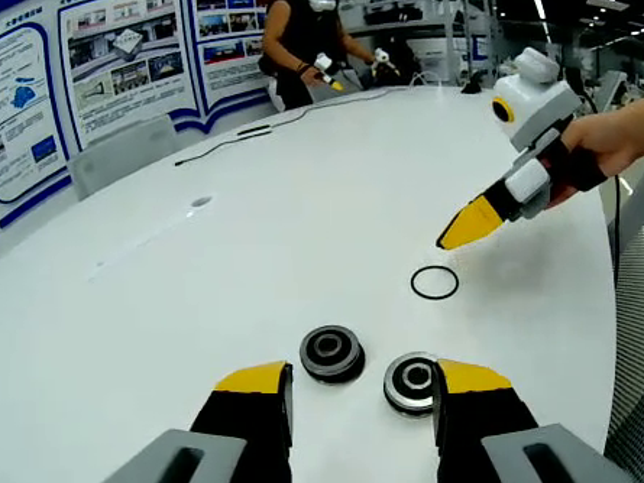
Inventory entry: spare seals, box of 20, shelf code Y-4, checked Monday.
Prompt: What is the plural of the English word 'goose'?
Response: The plural of 'goose' is 'geese'.

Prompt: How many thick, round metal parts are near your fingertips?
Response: Two.

Prompt: In this image, which is closer: the point at (246, 81) or the point at (550, 362)? Answer in a sentence.
Response: From the camera's viewpoint, the closer of the point at (246, 81) and the point at (550, 362) is the point at (550, 362).

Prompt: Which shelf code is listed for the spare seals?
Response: Y-4

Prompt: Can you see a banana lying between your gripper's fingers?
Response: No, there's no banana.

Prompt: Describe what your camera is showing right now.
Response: A white table holds some round metal parts and a thin black ring, with a hand holding a yellow-tipped device on the right and someone in dark clothes near wall posters in the background.

Prompt: Along the viewing direction, how far away is the person at (307, 12)? Measure in cm. Answer in a sentence.
Response: The person at (307, 12) has a depth from the camera of 122.4cm.

